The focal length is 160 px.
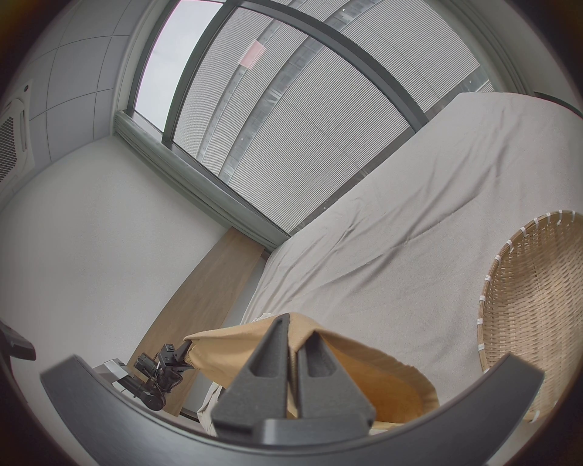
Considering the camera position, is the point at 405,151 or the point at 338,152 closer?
the point at 405,151

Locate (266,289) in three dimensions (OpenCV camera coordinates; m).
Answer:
(-0.167, 0.373, 1.013)

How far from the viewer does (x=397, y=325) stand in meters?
0.258

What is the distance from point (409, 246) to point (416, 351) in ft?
0.857

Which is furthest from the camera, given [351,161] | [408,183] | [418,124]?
[351,161]

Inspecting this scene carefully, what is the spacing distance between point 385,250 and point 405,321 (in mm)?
221

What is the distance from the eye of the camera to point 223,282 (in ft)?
3.692

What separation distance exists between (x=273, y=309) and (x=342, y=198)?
80.0 centimetres

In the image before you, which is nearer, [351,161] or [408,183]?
[408,183]

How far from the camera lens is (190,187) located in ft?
4.123

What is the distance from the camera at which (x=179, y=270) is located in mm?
1021

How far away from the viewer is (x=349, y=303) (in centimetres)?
40.9

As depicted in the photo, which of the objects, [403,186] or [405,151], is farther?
[405,151]

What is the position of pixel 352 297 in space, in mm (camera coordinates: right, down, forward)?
(177, 183, 415)

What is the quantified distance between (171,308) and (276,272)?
75.4 cm

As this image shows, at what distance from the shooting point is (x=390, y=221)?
484 millimetres

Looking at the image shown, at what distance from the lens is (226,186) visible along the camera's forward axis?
1395 mm

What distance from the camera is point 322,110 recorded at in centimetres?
86.4

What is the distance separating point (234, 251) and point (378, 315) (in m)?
1.250

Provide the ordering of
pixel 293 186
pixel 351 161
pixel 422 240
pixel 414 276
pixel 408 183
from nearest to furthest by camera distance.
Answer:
pixel 414 276
pixel 422 240
pixel 408 183
pixel 351 161
pixel 293 186

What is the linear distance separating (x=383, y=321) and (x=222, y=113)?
1.554 metres

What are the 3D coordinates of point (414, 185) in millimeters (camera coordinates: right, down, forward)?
(448, -174, 469)

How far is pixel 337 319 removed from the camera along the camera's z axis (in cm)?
40.6
